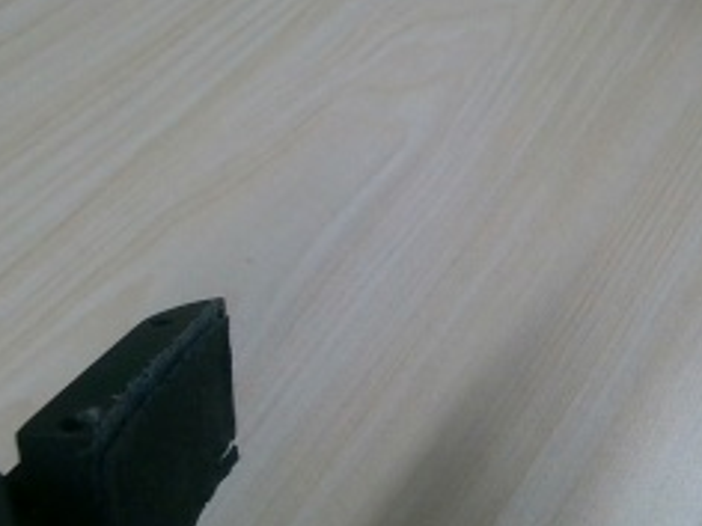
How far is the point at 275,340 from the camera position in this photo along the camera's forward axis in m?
0.172

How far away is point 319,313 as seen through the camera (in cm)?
17.5

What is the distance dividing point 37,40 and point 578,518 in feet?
0.713

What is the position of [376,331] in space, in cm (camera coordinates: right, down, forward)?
(0.7, 1.8, 17.2)

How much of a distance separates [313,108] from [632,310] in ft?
0.375

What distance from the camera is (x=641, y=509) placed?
0.148 meters

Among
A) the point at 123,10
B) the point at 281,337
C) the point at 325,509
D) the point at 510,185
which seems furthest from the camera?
the point at 123,10

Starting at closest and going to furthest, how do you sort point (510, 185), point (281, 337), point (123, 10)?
point (281, 337) → point (510, 185) → point (123, 10)

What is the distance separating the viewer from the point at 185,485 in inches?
3.15

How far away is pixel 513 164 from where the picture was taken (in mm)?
196

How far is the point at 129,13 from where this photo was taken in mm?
228

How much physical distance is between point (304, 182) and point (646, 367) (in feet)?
0.362

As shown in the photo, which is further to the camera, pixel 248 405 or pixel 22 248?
pixel 22 248

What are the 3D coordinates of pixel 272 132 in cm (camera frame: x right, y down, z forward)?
(-2.3, -4.0, 20.4)

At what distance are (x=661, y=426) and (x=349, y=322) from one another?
8.7 cm

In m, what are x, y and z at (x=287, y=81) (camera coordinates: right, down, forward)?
(-0.020, -0.058, 0.213)

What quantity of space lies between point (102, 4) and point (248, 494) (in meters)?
0.170

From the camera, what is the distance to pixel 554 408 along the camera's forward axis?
16.1 centimetres

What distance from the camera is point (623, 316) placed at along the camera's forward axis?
0.565ft

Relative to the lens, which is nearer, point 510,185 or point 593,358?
point 593,358

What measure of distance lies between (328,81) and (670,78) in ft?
0.379

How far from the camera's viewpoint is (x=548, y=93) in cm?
20.9

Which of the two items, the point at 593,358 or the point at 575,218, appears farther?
the point at 575,218
